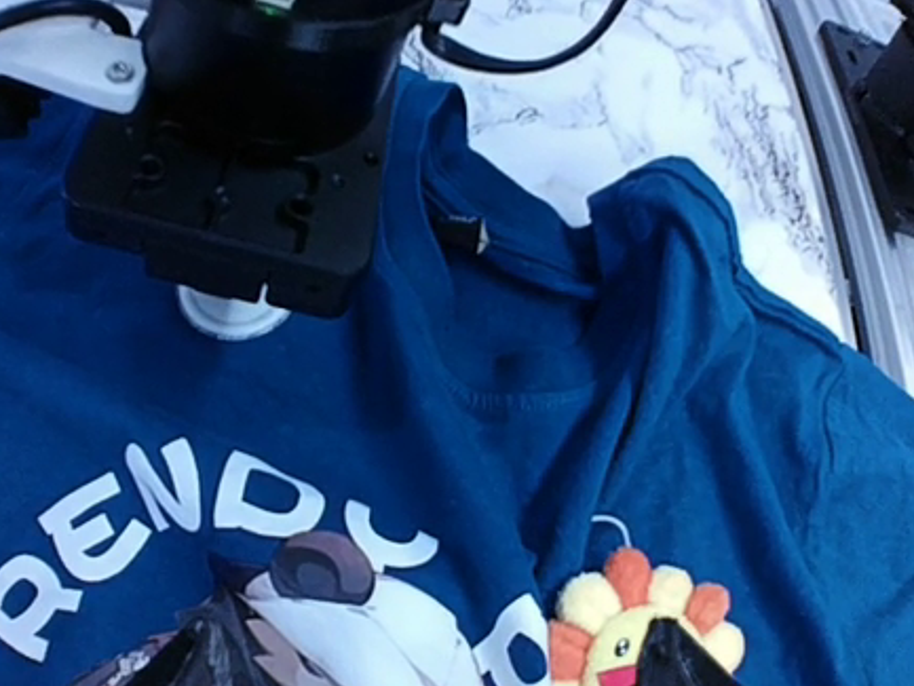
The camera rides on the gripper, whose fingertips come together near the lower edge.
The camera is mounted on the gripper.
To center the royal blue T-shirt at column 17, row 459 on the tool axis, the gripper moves 12.8 cm left and 4.3 cm down.
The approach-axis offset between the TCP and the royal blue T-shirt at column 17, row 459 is 9.1 cm.
